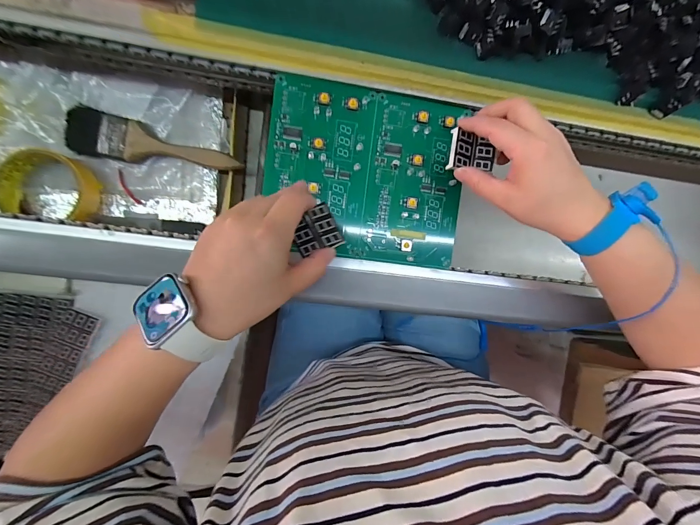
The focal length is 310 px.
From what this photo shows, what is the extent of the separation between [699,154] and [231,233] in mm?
522

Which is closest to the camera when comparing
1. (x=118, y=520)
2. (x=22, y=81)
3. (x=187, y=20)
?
(x=118, y=520)

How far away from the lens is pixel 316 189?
0.311 metres

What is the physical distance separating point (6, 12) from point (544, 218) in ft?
1.622

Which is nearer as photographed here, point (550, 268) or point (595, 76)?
point (595, 76)

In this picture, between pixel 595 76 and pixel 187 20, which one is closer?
pixel 187 20

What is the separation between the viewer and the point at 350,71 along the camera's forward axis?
0.303m

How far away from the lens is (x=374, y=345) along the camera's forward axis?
16.83 inches

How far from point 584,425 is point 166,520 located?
438mm

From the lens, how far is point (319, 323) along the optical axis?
46.4cm

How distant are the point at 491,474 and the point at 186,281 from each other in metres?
0.235

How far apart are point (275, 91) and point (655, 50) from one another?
384 mm

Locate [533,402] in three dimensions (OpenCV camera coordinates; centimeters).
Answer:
(16.2, 12.3, 27.6)

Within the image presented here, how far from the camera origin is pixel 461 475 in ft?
0.678

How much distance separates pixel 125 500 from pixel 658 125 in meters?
0.592

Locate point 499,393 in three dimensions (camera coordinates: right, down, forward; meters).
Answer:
(0.136, 0.119, 0.284)

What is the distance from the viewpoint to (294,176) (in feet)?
1.023

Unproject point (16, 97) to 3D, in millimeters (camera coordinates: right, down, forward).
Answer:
(-378, -188, 355)

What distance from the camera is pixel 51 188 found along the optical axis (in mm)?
364

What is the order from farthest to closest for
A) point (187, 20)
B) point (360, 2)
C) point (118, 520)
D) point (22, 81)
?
point (22, 81) → point (360, 2) → point (187, 20) → point (118, 520)

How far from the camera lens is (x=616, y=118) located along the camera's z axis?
337mm

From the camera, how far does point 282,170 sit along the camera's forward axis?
0.309 m

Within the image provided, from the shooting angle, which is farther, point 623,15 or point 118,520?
point 623,15
